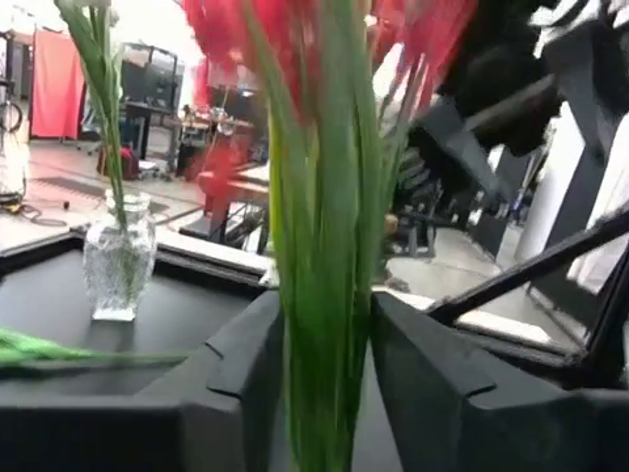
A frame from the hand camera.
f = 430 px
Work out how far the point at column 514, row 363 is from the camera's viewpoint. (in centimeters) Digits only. 53.9
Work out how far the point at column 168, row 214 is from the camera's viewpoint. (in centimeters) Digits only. 409.1
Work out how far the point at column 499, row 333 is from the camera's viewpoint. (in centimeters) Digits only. 59.2
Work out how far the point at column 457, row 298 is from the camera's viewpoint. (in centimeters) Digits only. 56.0
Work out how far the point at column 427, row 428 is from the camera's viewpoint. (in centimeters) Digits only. 7.3
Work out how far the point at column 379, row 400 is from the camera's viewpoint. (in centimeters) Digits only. 39.9
